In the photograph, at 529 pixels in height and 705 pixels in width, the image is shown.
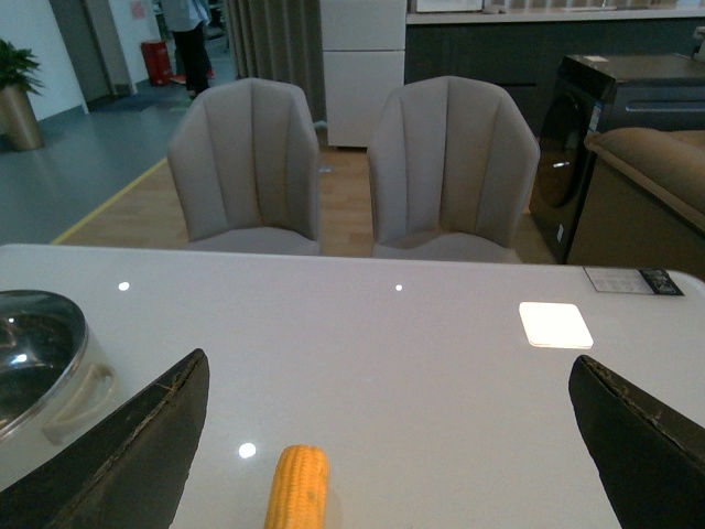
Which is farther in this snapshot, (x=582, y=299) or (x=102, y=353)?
(x=582, y=299)

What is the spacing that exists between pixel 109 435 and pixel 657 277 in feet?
2.88

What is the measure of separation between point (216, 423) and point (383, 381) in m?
0.21

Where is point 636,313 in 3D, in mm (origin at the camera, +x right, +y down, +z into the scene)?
(442, 68, 678)

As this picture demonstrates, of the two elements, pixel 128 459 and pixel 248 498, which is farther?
pixel 248 498

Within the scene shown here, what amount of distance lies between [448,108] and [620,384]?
115.6 cm

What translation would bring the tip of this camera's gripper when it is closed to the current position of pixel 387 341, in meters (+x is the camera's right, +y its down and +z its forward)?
(0.042, 0.080, 0.534)

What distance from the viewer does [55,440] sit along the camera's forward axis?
1.201ft

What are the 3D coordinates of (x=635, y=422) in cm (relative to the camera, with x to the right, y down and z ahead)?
(5.2, 2.8, 7.9)

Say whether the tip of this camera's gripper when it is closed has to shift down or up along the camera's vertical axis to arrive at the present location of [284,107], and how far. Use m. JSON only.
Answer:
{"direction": "up", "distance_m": 0.454}

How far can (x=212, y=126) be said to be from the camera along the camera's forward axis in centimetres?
119.7

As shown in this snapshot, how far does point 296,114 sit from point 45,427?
973mm

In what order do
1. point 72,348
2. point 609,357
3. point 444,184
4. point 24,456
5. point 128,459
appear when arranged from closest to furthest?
point 128,459 < point 24,456 < point 72,348 < point 609,357 < point 444,184

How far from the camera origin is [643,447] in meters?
0.08

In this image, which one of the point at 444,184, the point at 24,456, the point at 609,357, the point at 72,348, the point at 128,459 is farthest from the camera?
the point at 444,184

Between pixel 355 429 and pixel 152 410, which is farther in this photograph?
pixel 355 429

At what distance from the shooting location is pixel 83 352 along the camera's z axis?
410 millimetres

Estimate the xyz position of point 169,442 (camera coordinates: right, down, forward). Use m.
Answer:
(-0.034, 0.032, 0.081)

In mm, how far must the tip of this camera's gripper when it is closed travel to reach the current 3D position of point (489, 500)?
404

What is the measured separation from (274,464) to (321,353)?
182 mm

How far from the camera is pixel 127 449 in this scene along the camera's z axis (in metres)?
0.07

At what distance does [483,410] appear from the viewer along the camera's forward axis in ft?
1.71

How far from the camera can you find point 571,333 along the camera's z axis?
25.20 inches

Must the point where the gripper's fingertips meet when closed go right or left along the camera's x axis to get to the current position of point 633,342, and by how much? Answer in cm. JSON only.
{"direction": "right", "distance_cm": 39.5}

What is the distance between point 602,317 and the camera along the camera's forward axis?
66.8cm

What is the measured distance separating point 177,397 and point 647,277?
855 millimetres

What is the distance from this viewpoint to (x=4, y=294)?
48.2 cm
